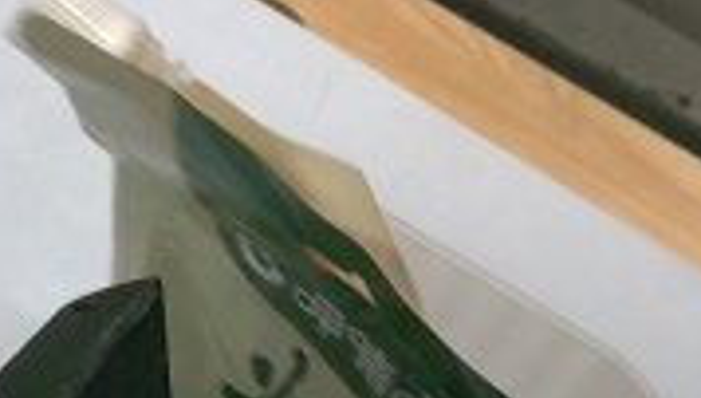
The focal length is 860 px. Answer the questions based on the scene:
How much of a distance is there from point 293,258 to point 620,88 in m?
1.376

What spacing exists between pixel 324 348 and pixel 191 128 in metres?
0.043

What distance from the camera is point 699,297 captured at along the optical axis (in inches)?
13.96

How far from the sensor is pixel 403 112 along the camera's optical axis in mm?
379

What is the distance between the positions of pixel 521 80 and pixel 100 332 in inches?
14.95

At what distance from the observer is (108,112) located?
0.451ft

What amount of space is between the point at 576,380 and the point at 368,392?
7.59 inches

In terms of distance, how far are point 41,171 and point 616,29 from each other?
136.1 centimetres

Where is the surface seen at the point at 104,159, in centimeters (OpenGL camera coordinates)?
(-9.1, 1.4, -32.4)

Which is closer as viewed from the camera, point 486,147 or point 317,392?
point 317,392

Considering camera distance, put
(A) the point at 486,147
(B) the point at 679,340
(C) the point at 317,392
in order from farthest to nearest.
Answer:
(A) the point at 486,147
(B) the point at 679,340
(C) the point at 317,392

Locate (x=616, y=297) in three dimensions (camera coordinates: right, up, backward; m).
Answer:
(0.109, -0.041, -0.344)

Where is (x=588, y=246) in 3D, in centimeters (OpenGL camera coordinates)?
(10.1, -2.0, -35.8)

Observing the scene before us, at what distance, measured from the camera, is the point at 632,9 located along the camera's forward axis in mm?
1556

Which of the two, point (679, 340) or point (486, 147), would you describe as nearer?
point (679, 340)

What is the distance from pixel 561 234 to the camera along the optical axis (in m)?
0.358

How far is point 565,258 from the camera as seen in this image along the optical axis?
35.0cm

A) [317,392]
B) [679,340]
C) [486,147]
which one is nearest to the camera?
[317,392]

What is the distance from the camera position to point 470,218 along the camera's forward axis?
35.1 centimetres

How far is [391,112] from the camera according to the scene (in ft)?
1.238

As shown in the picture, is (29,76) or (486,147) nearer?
(29,76)

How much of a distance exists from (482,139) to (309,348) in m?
0.249

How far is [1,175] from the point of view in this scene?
1.017 ft
